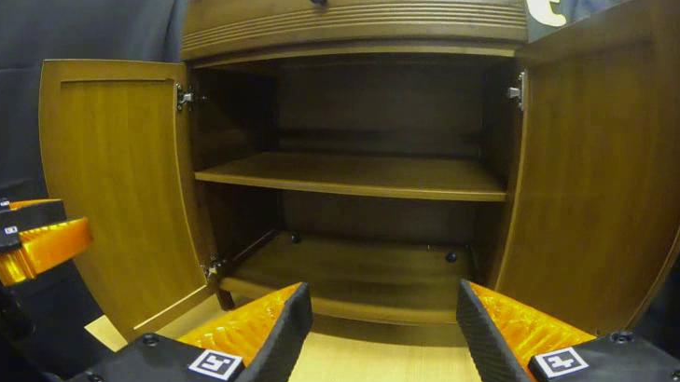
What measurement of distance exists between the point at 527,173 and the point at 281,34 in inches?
16.09

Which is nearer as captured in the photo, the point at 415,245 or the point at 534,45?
the point at 534,45

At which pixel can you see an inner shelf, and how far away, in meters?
(353, 174), 0.509 meters

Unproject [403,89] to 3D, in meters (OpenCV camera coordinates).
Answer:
(0.146, -0.271, 0.655)

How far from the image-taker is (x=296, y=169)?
564 millimetres

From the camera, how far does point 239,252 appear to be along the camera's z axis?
684 millimetres

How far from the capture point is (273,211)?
0.83 meters

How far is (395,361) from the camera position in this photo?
0.46 meters

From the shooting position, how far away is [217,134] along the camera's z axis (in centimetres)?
58.2

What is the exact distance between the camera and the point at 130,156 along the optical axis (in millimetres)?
390

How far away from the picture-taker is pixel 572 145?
7.93 inches

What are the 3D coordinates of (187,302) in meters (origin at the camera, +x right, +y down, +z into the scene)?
(-0.313, 0.259, 0.510)

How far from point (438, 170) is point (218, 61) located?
45.5 cm

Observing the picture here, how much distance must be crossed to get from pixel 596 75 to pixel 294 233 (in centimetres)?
82.1

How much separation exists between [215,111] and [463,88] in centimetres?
55.6

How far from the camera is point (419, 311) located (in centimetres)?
49.4

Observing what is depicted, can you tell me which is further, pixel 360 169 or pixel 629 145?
pixel 360 169

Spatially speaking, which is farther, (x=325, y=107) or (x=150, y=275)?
(x=325, y=107)
